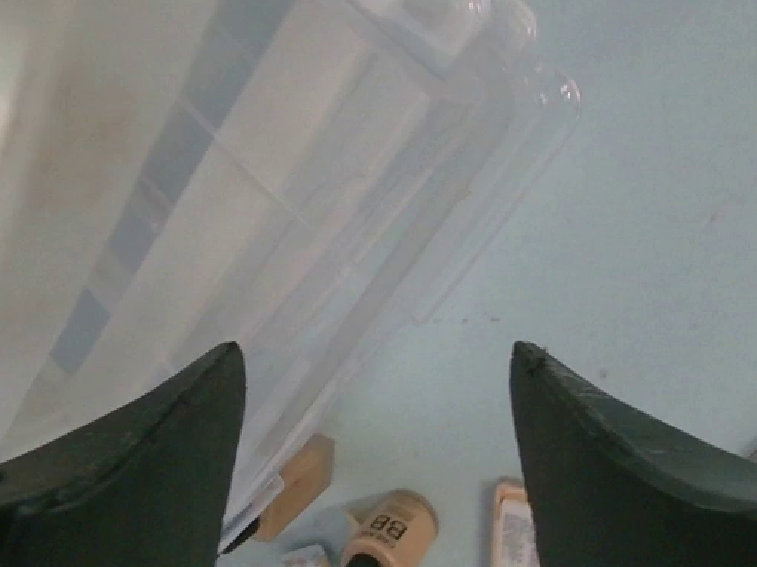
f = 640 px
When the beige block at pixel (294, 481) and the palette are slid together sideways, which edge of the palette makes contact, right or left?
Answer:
left
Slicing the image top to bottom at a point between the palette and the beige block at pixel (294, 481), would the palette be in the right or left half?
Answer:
right
